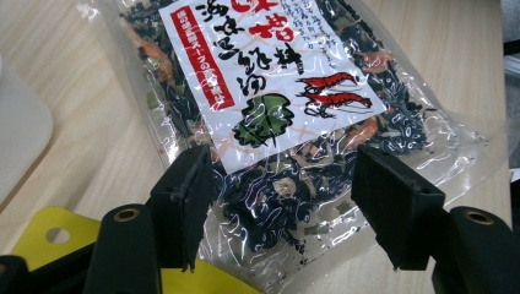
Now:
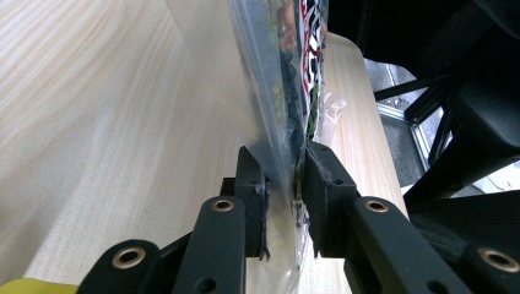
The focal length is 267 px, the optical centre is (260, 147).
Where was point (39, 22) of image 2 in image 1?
out of view
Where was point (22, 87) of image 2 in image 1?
[92, 23]
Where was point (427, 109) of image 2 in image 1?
out of view
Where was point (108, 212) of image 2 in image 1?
[153, 154]
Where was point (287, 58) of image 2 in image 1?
moved
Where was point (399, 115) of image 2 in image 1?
out of view
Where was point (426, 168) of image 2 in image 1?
out of view
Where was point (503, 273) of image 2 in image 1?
on the gripper
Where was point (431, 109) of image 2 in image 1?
out of view
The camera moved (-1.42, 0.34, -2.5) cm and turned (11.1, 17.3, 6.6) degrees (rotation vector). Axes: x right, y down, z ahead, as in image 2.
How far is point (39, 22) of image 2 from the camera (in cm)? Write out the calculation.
Same point in image 1: out of view, so can't triangulate
Depth ≈ 20.4 cm
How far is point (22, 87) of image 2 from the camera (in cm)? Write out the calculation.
Same point in image 1: (92, 23)
Lens distortion: small
With the camera's turn undone = (92, 23) rotated by (-11.1, -17.3, -6.6) degrees = (-47, 84)
Parallax in x = -47 − 22 = -69 px
Pixels from centre = -47 − 260 = -307 px
Depth = (focal length × move right − pixels from centre × move ahead) ÷ parallax = (267 × (-1.42) − (-307) × (-2.5)) ÷ (-69) = (-379.14 − 767.5) ÷ (-69) = -1146.64 ÷ (-69) = 16.6 cm
